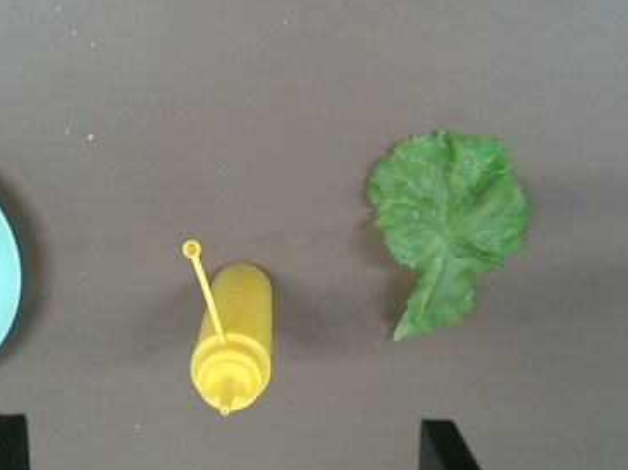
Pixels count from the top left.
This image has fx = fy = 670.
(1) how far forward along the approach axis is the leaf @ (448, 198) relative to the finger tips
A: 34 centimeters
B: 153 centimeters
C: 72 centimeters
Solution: A
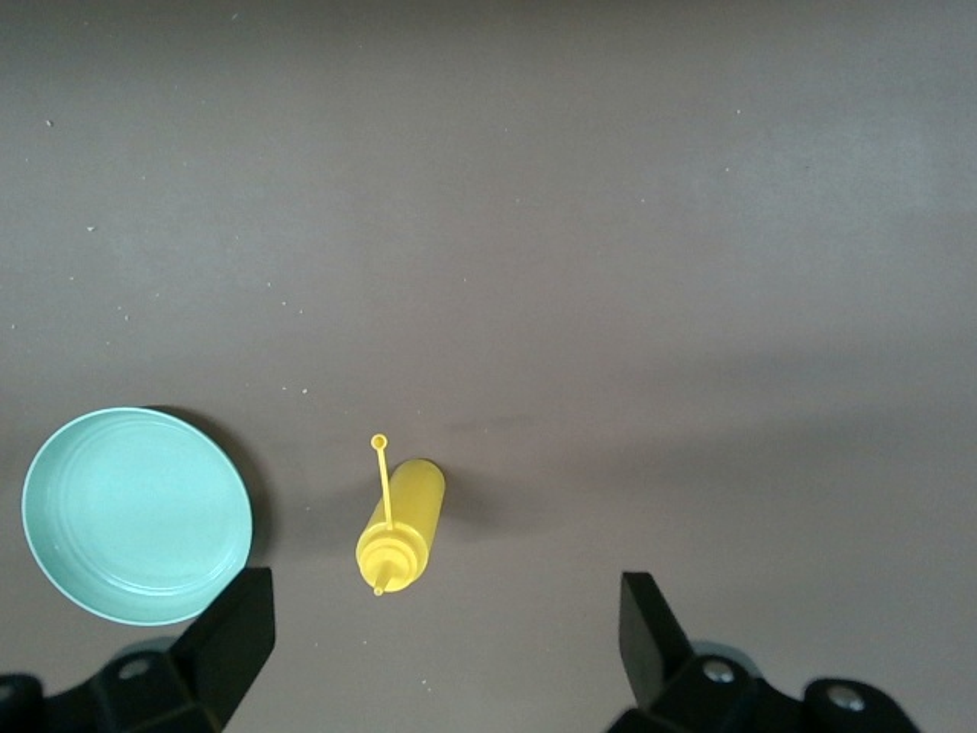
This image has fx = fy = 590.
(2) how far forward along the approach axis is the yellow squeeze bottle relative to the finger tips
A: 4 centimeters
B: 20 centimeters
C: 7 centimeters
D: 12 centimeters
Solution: B
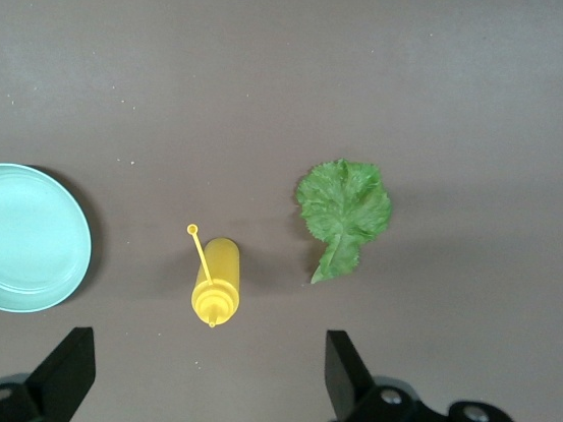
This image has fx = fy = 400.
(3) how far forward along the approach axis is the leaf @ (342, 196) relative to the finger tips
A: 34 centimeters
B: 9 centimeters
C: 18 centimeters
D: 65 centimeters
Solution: A
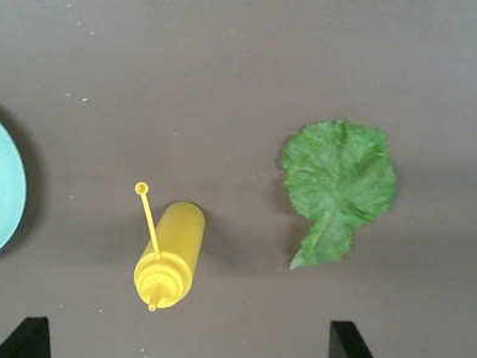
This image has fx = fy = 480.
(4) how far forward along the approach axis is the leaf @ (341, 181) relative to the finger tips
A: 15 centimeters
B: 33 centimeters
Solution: B
